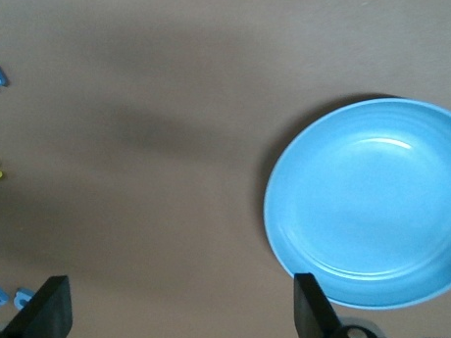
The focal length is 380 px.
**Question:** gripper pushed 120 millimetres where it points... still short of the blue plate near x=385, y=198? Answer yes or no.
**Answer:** yes

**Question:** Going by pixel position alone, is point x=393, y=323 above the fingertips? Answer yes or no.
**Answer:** no

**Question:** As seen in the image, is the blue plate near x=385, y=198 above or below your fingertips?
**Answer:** above

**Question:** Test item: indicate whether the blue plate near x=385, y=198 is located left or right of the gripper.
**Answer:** right

